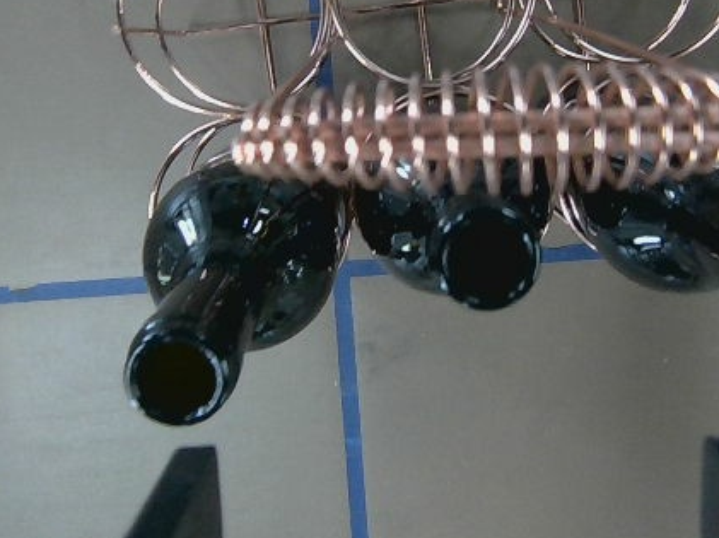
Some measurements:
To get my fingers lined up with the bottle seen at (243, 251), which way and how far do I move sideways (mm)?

From here, 60 mm to the left.

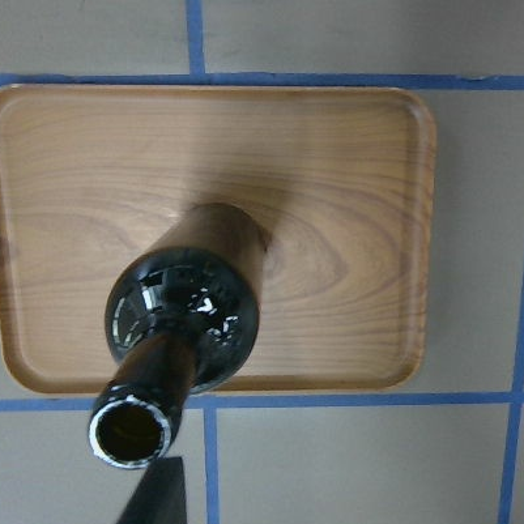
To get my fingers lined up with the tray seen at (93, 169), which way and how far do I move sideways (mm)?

From here, 169 mm to the left.

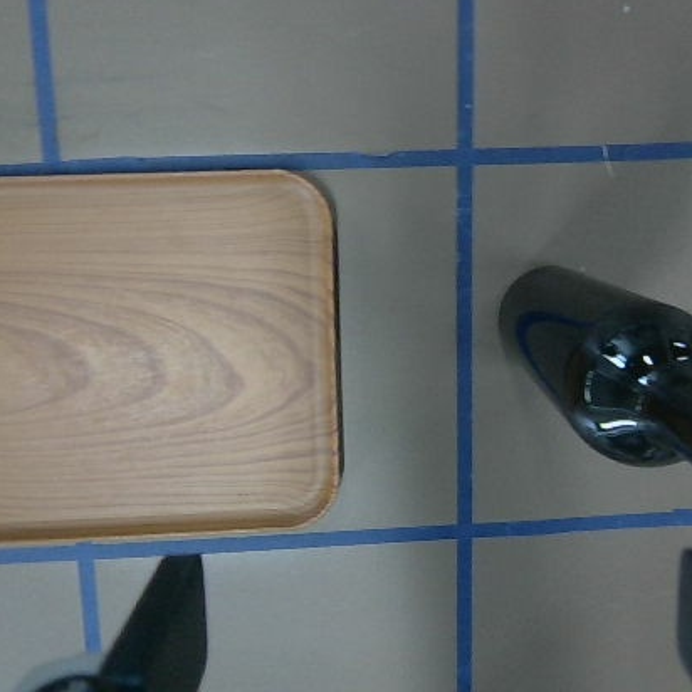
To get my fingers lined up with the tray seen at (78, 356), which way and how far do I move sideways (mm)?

From here, 193 mm to the left.

